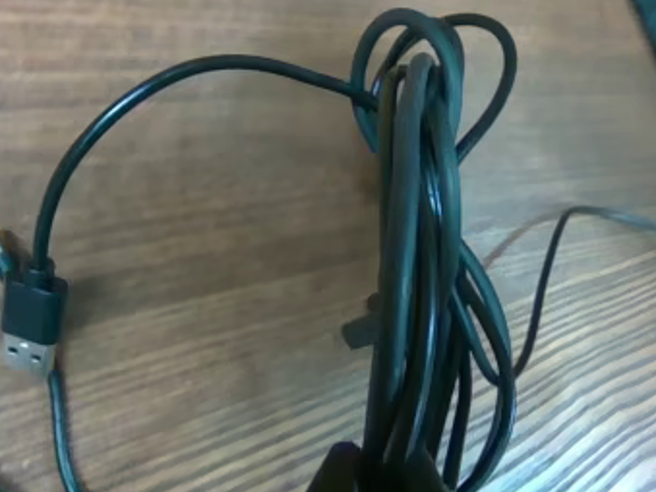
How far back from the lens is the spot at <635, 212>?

It's about 34.2 centimetres away.

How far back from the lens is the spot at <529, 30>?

It's about 31.7 centimetres away.

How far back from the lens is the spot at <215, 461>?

It's about 19.7 centimetres away.

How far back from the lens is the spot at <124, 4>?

It's about 20.8 centimetres away.

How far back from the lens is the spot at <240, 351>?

It's about 20.8 centimetres away.

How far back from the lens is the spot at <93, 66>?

It's about 20.0 centimetres away.

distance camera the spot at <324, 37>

I'd say 24.8 centimetres.

